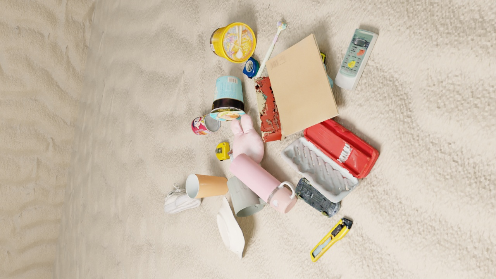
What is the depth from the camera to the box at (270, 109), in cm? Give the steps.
Edges: (263, 77), (272, 141)
Real span parallel to the image plane ≈ 17.4 cm
Span in pixels = √((272 − 263)² + (141 − 77)²) = 65 px
Focal length ≈ 360 px
Distance = focal length × real span / span in pixels = 360 × 17.4 / 65 = 96.4 cm
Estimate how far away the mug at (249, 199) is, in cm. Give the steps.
Edges: (228, 179), (262, 209)
Real span parallel to the image plane ≈ 13.0 cm
Span in pixels = √((262 − 228)² + (209 − 179)²) = 45 px
Distance = focal length × real span / span in pixels = 360 × 13.0 / 45 = 104.0 cm
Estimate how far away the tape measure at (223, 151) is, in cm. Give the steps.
Edges: (222, 141), (222, 160)
Real span parallel to the image plane ≈ 6.2 cm
Span in pixels = 160 − 141 = 19 px
Distance = focal length × real span / span in pixels = 360 × 6.2 / 19 = 117.5 cm
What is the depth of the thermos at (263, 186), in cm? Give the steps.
Edges: (233, 159), (294, 205)
Real span parallel to the image plane ≈ 20.4 cm
Span in pixels = √((294 − 233)² + (205 − 159)²) = 76 px
Distance = focal length × real span / span in pixels = 360 × 20.4 / 76 = 96.6 cm
